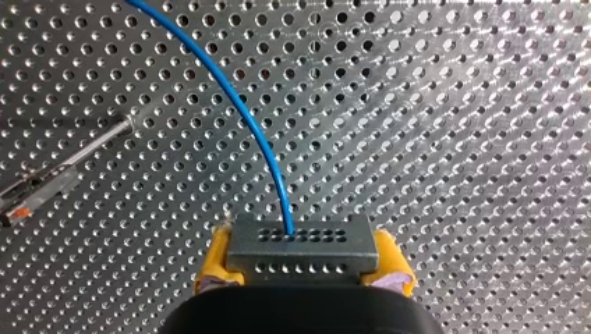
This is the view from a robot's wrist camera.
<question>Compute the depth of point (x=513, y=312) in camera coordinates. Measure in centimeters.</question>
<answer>41.3 centimeters</answer>
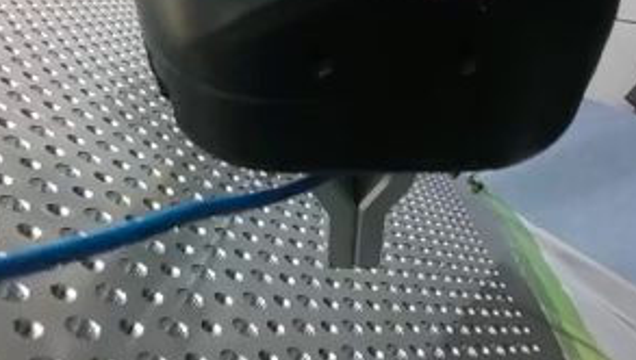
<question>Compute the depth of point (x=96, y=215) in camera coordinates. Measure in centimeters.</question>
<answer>22.2 centimeters</answer>
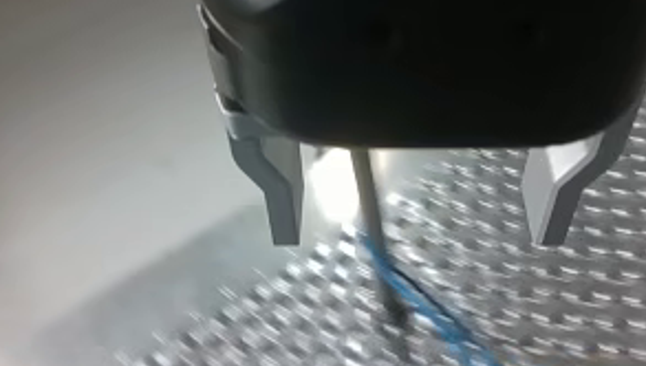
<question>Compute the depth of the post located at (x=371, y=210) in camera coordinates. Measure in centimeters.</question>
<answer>27.5 centimeters</answer>
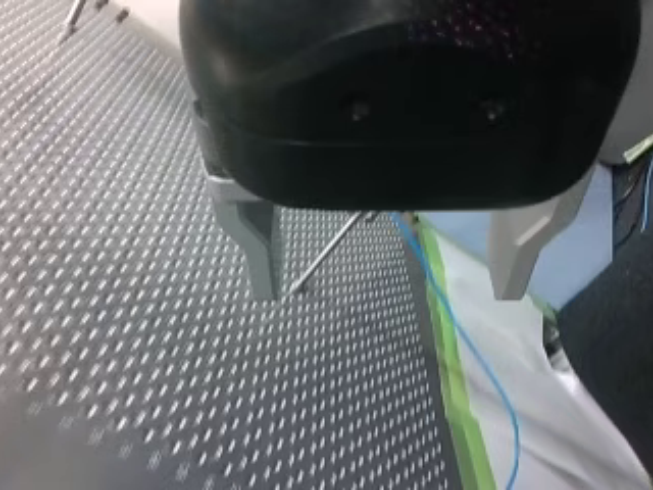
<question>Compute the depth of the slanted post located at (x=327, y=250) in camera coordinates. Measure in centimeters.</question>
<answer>62.8 centimeters</answer>
